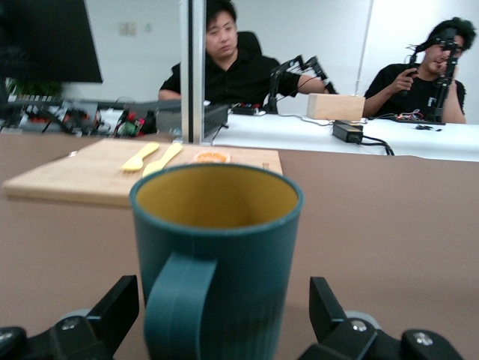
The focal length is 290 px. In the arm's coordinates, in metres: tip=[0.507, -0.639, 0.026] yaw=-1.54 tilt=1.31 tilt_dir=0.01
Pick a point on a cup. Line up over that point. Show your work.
Cup: pixel (221, 223)
Going straight down, the gripper lands at: (222, 334)
Gap right in the image ≈ -0.002 m
Gap up in the image ≈ 0.027 m
Image right, in the arm's axes = (cos(yaw), sin(yaw)) = (cos(-1.54), sin(-1.54)) = (0.031, -1.000)
Image up, in the arm's axes = (-sin(yaw), cos(yaw)) = (1.000, 0.031)
Move = gap right × image right + gap up × image up = -0.002 × (0.031, -1.000) + 0.027 × (1.000, 0.031) = (0.027, 0.003) m
Goal = tip + move = (0.507, -0.639) + (0.027, 0.003) = (0.534, -0.636) m
Distance to move = √(0.027² + 0.003²) = 0.027 m
Lined up to begin with (within 0.02 m)? 0.027 ≥ 0.02, so no
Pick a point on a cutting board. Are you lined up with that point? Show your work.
Cutting board: pixel (90, 176)
Going straight down, the gripper lands at: (222, 334)
Gap right in the image ≈ -0.179 m
Gap up in the image ≈ 0.216 m
Image right, in the arm's axes = (cos(yaw), sin(yaw)) = (cos(-1.54), sin(-1.54)) = (0.031, -1.000)
Image up, in the arm's axes = (-sin(yaw), cos(yaw)) = (1.000, 0.031)
Move = gap right × image right + gap up × image up = -0.179 × (0.031, -1.000) + 0.216 × (1.000, 0.031) = (0.210, 0.186) m
Goal = tip + move = (0.507, -0.639) + (0.210, 0.186) = (0.717, -0.453) m
Distance to move = √(0.210² + 0.186²) = 0.281 m
Lined up (within 0.02 m)? 0.281 ≥ 0.02, so no
